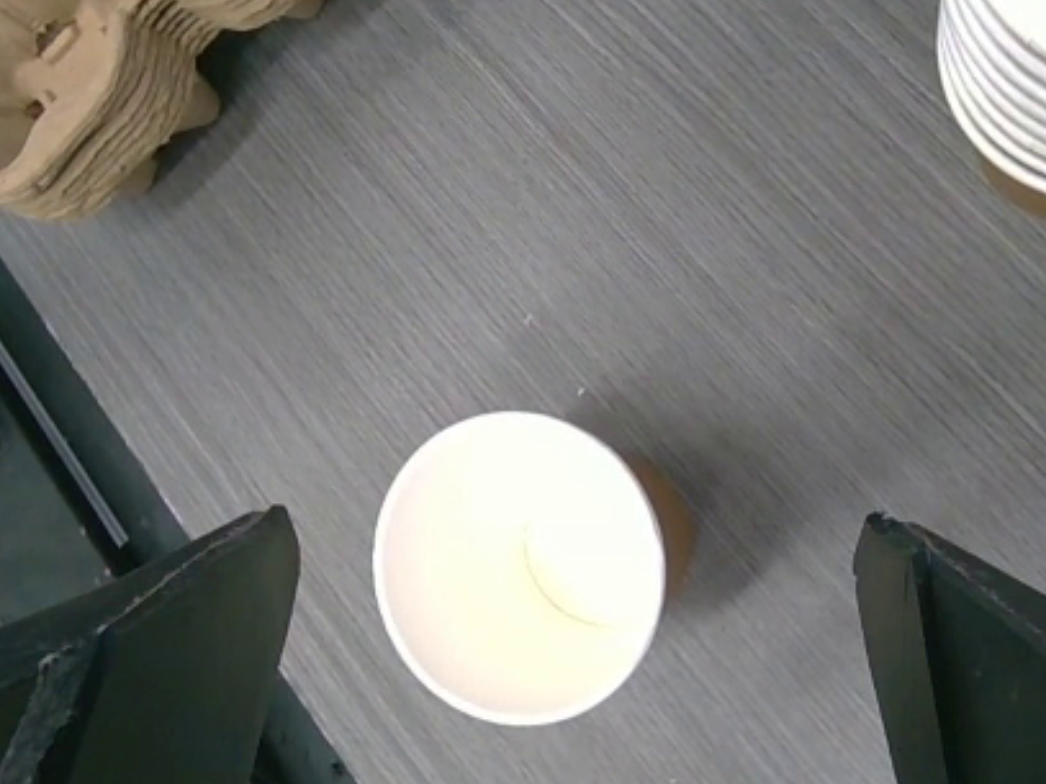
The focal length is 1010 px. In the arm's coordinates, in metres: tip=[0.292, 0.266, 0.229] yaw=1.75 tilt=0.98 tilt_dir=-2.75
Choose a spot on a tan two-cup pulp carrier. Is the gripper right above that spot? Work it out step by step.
Tan two-cup pulp carrier: pixel (44, 34)
Going straight down, the gripper lands at: (769, 513)
Offset right in the picture ≈ -0.285 m
Offset up in the picture ≈ 0.190 m
Picture right, in the arm's axes = (cos(yaw), sin(yaw)) = (cos(1.75), sin(1.75)) = (-0.178, 0.984)
Picture up, in the arm's axes = (-sin(yaw), cos(yaw)) = (-0.984, -0.178)
Move = offset right * picture right + offset up * picture up = -0.285 * (-0.178, 0.984) + 0.190 * (-0.984, -0.178) = (-0.136, -0.314) m
Goal = tip + move = (0.292, 0.266) + (-0.136, -0.314) = (0.156, -0.048) m
Length of the move = sqrt((-0.136)^2 + (-0.314)^2) = 0.342 m
Lined up (within 0.02 m)? 0.342 >= 0.02, so no
